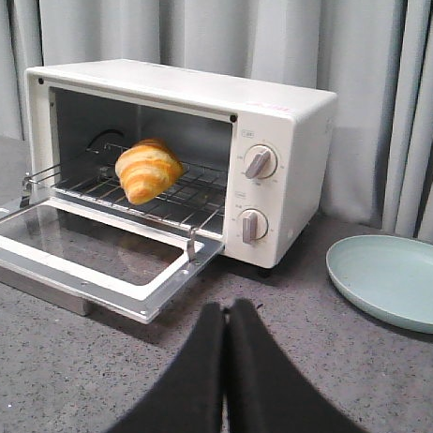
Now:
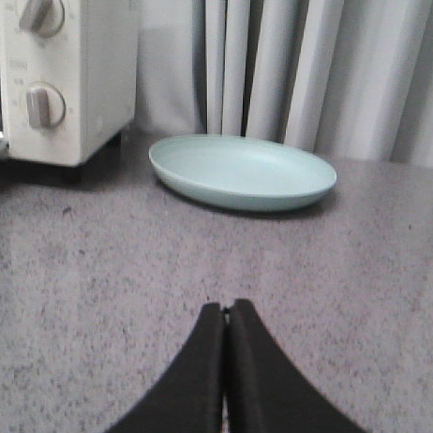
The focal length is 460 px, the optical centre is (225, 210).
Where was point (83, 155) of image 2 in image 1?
[276, 260]
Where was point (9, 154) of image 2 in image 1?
[224, 253]
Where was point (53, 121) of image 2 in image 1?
[258, 236]
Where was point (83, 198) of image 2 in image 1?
[272, 293]
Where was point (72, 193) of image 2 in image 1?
[264, 287]
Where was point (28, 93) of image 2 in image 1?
[244, 218]
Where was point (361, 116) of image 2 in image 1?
out of view
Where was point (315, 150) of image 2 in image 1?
out of view
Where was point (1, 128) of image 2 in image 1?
[221, 233]
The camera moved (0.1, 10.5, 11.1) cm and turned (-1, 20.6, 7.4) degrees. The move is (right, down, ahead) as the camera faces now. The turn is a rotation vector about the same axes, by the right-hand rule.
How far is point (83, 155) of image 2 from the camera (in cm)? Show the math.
Match in image 1: (276, 260)
Lens distortion: small
With the camera's turn undone = (276, 260) rotated by (1, -20.6, -7.4) degrees = (114, 257)
Disparity in y = 257 − 155 = 102 px
Pixels from centre = 257 − 210 = 47 px
Depth = (focal length × move down − pixels from centre × move ahead) ÷ disparity = (460 × 10.5 − 47 × 11.1) ÷ 102 = (4830 − 521.7) ÷ 102 = 4308.3 ÷ 102 = 42.2 cm
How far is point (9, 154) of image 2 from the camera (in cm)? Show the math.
Match in image 1: (224, 253)
Lens distortion: small
With the camera's turn undone = (224, 253) rotated by (1, -20.6, -7.4) degrees = (57, 258)
Disparity in y = 258 − 154 = 104 px
Pixels from centre = 258 − 210 = 48 px
Depth = (focal length × move down − pixels from centre × move ahead) ÷ disparity = (460 × 10.5 − 48 × 11.1) ÷ 104 = (4830 − 532.8) ÷ 104 = 4297.2 ÷ 104 = 41.3 cm
